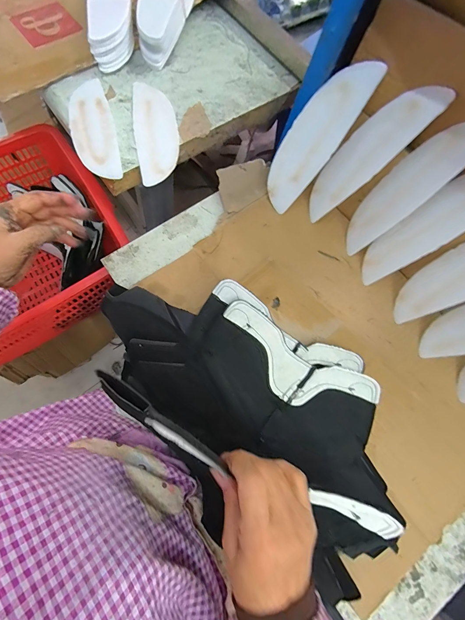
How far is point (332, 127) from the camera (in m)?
0.448
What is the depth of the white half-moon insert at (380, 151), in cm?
44.3
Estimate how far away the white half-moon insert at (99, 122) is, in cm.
50.1
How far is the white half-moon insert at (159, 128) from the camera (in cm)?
50.7
